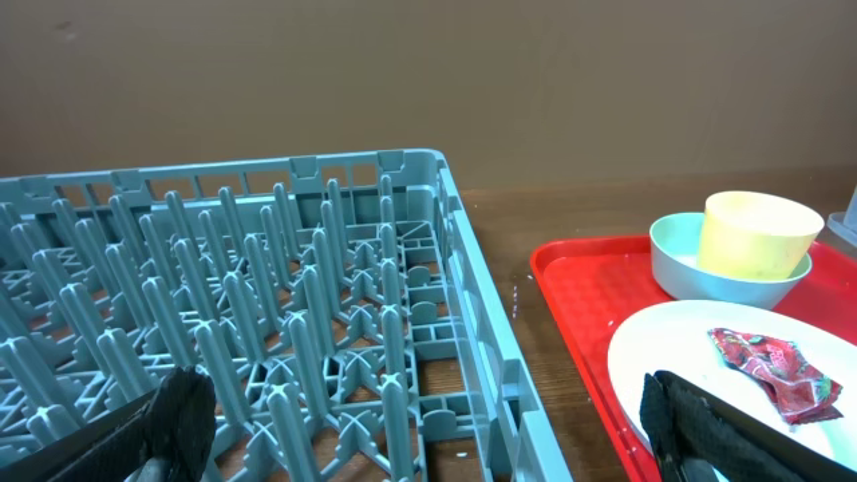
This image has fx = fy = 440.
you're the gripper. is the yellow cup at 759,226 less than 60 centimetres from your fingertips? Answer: yes
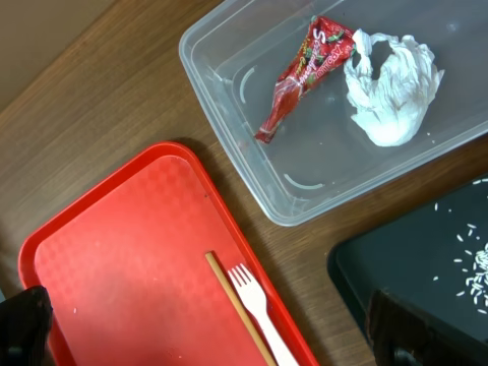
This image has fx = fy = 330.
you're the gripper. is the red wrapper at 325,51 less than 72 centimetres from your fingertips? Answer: yes
